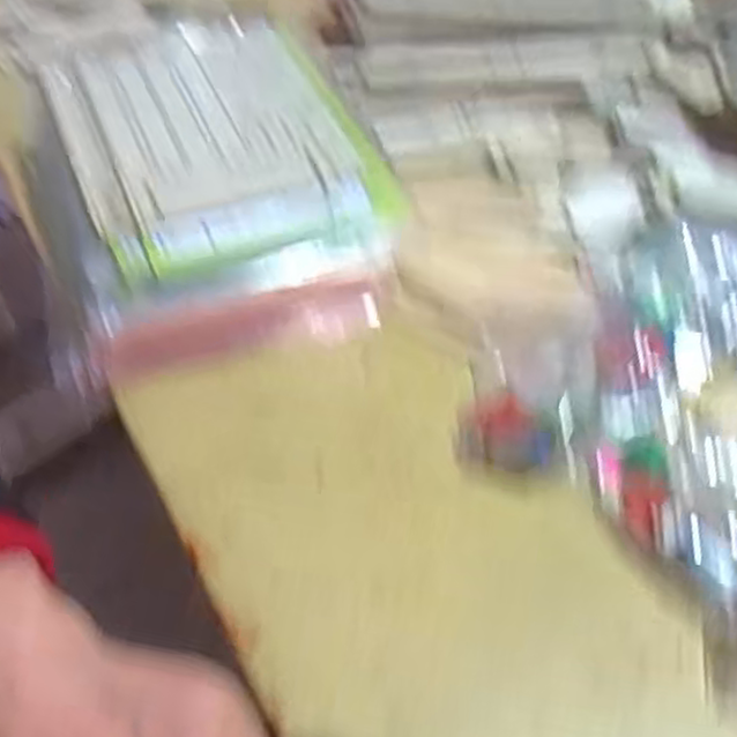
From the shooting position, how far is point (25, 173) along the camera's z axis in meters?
0.550

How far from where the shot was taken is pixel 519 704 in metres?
0.323

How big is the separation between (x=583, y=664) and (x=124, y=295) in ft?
0.925

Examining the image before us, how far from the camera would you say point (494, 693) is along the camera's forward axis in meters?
0.325

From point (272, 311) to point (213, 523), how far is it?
123 mm

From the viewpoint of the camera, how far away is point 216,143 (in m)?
0.481

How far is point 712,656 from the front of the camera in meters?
0.340

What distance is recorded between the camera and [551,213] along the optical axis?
20.81 inches

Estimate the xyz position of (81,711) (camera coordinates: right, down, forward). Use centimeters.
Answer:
(-9.3, 11.1, 24.0)

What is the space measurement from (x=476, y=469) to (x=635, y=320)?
12.1cm

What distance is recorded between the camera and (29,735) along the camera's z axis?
0.235m

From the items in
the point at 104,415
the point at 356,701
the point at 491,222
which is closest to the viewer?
the point at 356,701

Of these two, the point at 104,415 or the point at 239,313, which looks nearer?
the point at 239,313

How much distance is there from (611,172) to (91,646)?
1.464 ft

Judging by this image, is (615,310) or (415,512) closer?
(415,512)

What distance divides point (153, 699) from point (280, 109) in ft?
1.177

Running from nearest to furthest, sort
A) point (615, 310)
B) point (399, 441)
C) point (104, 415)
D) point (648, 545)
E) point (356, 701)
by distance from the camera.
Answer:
1. point (356, 701)
2. point (648, 545)
3. point (399, 441)
4. point (615, 310)
5. point (104, 415)

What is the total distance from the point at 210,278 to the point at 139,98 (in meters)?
0.153

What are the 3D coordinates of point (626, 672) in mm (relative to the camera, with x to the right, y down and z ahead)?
(107, 128, 336)

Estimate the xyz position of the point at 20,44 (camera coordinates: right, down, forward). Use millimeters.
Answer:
(-272, -245, 656)

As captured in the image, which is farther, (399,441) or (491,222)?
(491,222)

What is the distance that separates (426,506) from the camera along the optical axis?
387 millimetres

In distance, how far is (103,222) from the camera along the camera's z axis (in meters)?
0.436
